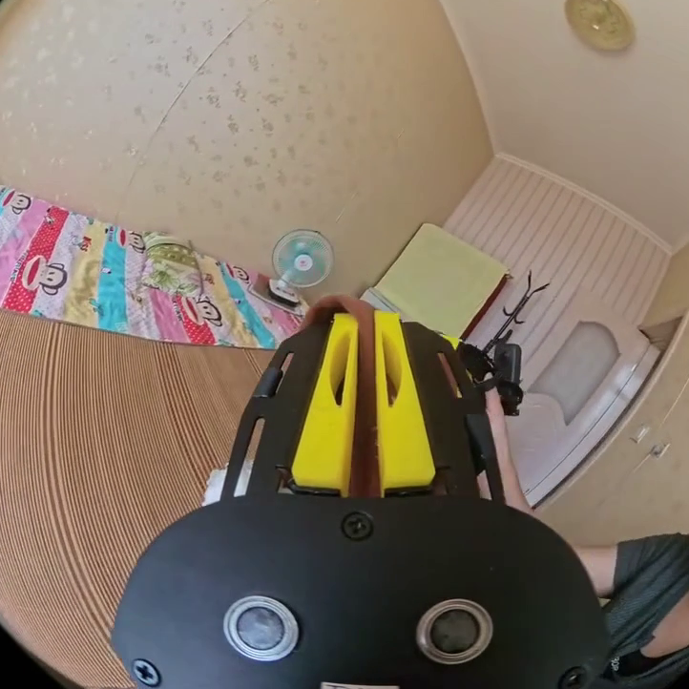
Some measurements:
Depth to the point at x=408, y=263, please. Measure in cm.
234.2 cm.
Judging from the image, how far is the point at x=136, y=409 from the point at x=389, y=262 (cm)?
229.7 cm.
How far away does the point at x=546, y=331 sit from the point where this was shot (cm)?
192.2 cm.
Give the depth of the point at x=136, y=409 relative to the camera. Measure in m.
0.550 m.
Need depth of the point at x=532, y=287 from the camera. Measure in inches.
78.1 in.
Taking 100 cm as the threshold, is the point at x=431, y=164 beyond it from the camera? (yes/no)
Yes.
